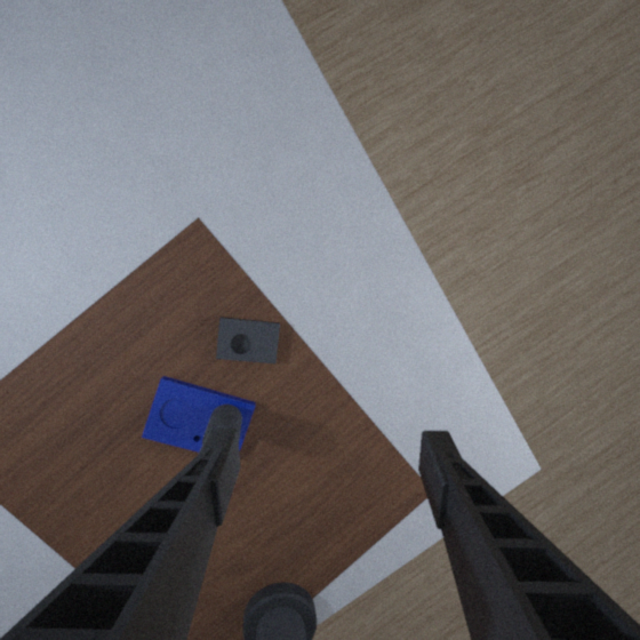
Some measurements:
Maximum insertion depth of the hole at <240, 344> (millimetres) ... 11 mm
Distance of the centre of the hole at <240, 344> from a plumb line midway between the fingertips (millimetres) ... 49 mm
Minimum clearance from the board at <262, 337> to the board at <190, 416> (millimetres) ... 38 mm
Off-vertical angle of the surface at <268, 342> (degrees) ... 90 degrees
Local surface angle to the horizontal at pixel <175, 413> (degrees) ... 0 degrees
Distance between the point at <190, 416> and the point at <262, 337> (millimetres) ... 119 mm
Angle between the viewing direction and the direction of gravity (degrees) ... 11 degrees
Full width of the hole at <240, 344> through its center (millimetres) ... 23 mm
